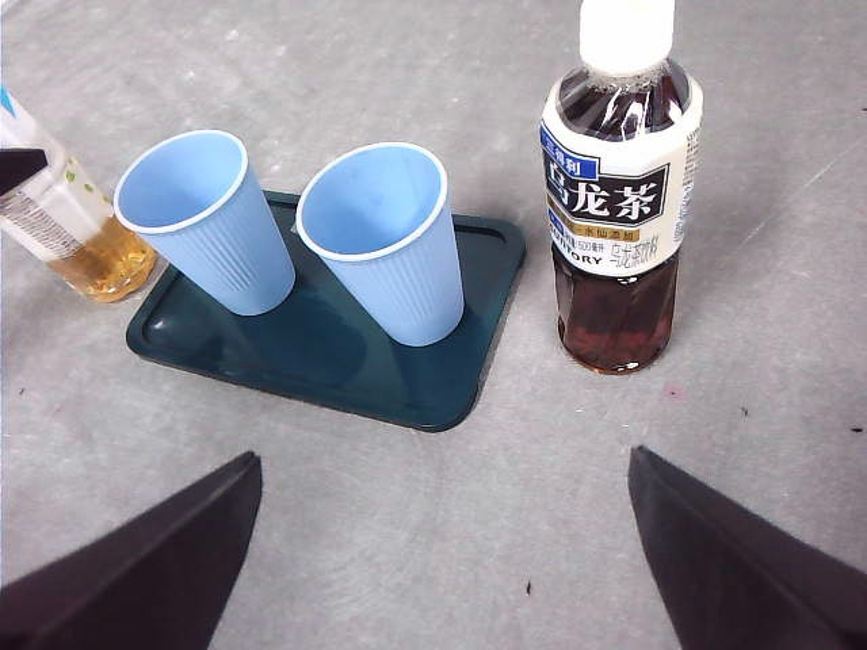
To make the dark tea bottle at x=621, y=118's bounding box enclose the blue cup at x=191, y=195 as well, do you extend it on the right or left side? left
In pixel coordinates with the origin at the top-left and y increasing downward, which has the smaller y value: the blue cup or the white cap at x=625, y=33? the white cap
If the gripper always grabs whichever remaining object is closest to the camera, would it grab the dark tea bottle at x=621, y=118 earlier than the blue cup? yes
Would a small pan to the left move the blue cup closer to the edge of the picture? no
Shifting the gripper to the camera's left: is that moving closer to the dark tea bottle at x=621, y=118? no
If the gripper's shell got scuffed by the white cap at x=625, y=33, which side, right or left in the camera's view, would the scuff most likely be on? right
